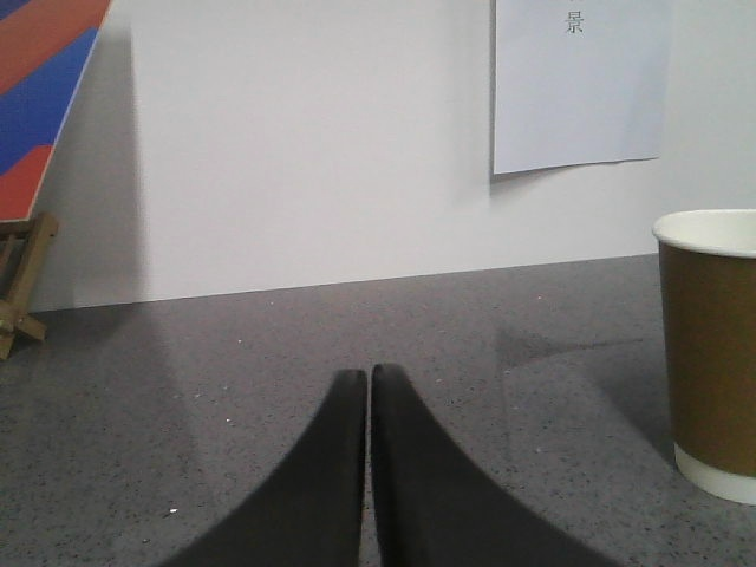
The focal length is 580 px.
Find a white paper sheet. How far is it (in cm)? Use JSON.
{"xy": [578, 83], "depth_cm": 62.8}
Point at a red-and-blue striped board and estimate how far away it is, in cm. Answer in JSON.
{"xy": [41, 83], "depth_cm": 48.4}
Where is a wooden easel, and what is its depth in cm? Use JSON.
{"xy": [23, 284], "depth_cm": 58.7}
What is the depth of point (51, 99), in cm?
47.9
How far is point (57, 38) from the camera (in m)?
0.501
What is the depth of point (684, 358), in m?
0.294
